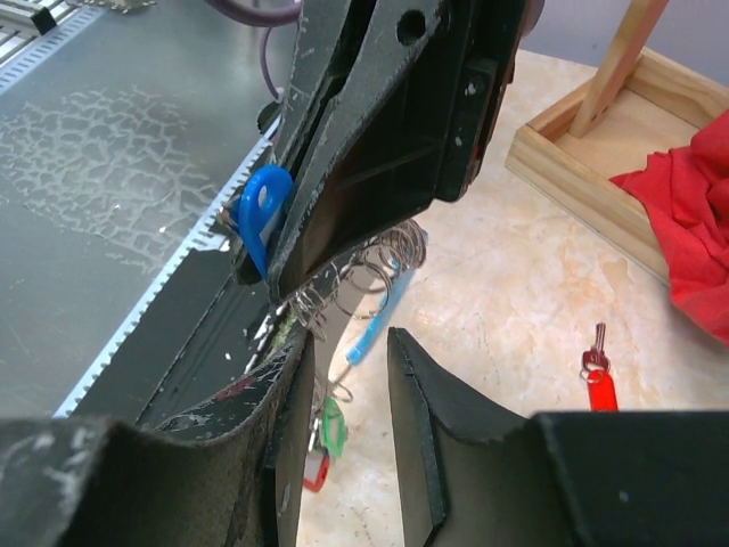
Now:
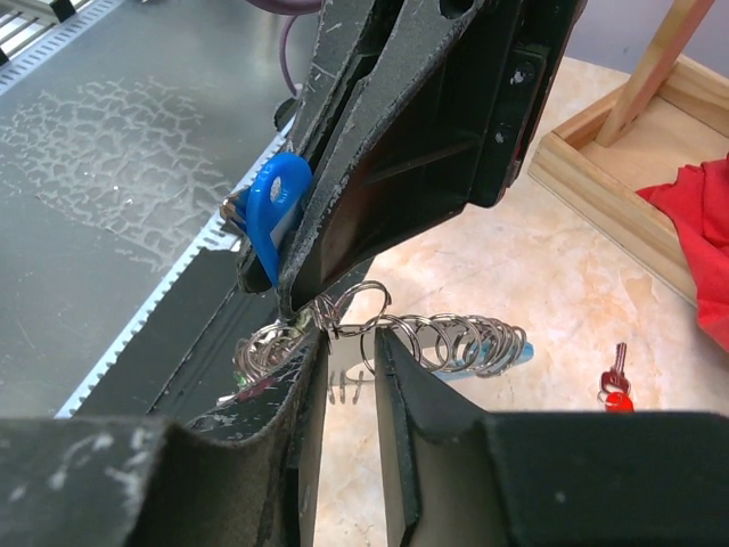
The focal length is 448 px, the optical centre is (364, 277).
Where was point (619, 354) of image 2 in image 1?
[598, 334]
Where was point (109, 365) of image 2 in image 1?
[104, 366]
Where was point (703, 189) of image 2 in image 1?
[671, 174]
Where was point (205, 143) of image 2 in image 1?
[190, 147]
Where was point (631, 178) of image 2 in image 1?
[604, 166]
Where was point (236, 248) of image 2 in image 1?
[225, 248]
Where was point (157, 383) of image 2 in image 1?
[152, 381]
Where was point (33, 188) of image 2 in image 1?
[21, 197]
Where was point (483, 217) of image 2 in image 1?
[464, 209]
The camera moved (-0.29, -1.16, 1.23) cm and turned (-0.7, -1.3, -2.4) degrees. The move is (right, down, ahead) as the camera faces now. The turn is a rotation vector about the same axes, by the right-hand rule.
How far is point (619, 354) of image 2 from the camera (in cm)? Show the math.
Match in image 1: (598, 334)
Lens distortion: small
With the camera's turn undone = (598, 334) rotated by (0.7, 1.3, 2.4) degrees = (608, 339)
Shift in y = 339 - 354 = -15 px
Pixels from centre = 339 - 277 = 62 px
Depth = (focal length × move down - pixels from centre × move ahead) / shift = (448 × (-1.16) - 62 × 1.23) / (-15) = (-519.68 - 76.26) / (-15) = -595.94 / (-15) = 39.7 cm
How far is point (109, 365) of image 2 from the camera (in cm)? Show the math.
Match in image 1: (104, 366)
Lens distortion: small
With the camera's turn undone = (104, 366) rotated by (0.7, 1.3, 2.4) degrees = (115, 349)
Shift in y = 349 - 365 = -16 px
Pixels from centre = 349 - 277 = 72 px
Depth = (focal length × move down - pixels from centre × move ahead) / shift = (448 × (-1.16) - 72 × 1.23) / (-16) = (-519.68 - 88.56) / (-16) = -608.24 / (-16) = 38.0 cm
